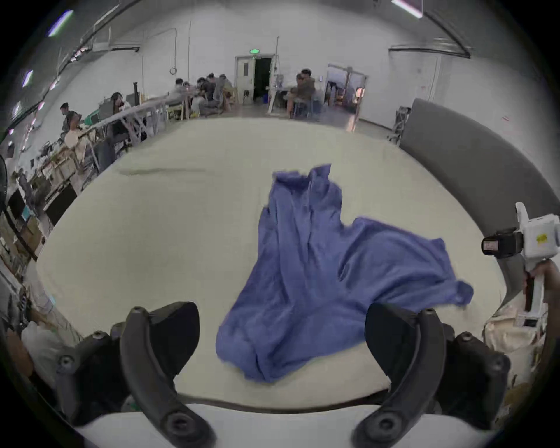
Prompt: Depth of the spot at pixel (232, 298) from the viewer? (in cm)
Response: 22.7 cm

Prompt: At what distance from the camera does the spot at pixel (413, 166) appear? (in cm)
Response: 80.1 cm

Prompt: Seen from the camera, which is farther off, the spot at pixel (194, 272) or the spot at pixel (414, 214)?
Response: The spot at pixel (414, 214)

Prompt: Please estimate how far the spot at pixel (232, 298) lies from the spot at pixel (340, 110). (in cm)
Response: 797.4 cm

